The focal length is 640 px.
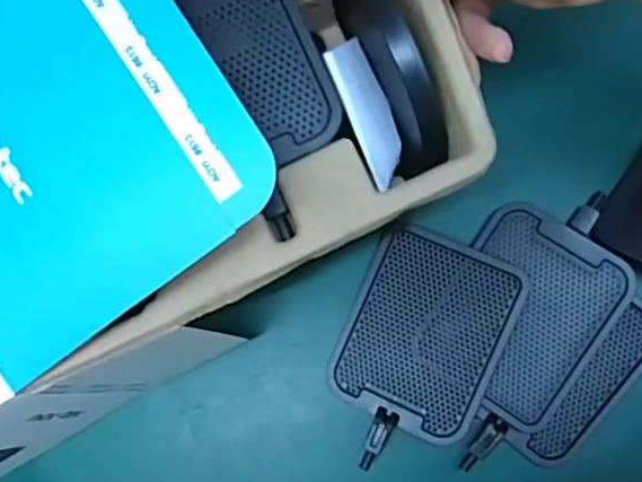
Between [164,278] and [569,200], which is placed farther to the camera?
[569,200]

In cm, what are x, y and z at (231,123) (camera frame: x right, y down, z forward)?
(-2.9, -3.8, 21.4)

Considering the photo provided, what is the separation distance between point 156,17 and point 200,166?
0.050 metres

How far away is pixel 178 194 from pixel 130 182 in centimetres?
1.9

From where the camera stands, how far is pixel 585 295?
1.048ft

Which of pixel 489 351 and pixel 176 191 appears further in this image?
pixel 489 351

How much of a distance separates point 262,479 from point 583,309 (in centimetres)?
19.2

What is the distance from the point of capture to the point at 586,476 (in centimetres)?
31.7

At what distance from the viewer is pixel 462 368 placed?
0.325 meters

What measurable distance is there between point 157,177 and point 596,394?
24.2 centimetres

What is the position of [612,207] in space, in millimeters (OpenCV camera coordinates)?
(152, -17, 332)

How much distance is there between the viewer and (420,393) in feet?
1.080

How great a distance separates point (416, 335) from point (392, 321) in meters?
0.015

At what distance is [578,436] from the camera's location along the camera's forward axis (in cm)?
32.0

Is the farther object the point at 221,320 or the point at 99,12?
the point at 221,320

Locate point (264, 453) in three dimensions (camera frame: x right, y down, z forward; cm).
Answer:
(-3.0, 11.7, 34.7)

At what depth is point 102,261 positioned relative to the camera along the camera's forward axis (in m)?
0.228

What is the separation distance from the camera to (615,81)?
33.9 centimetres

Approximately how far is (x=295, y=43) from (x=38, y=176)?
0.104 m

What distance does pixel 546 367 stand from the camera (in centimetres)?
31.9

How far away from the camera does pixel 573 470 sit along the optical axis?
31.8cm
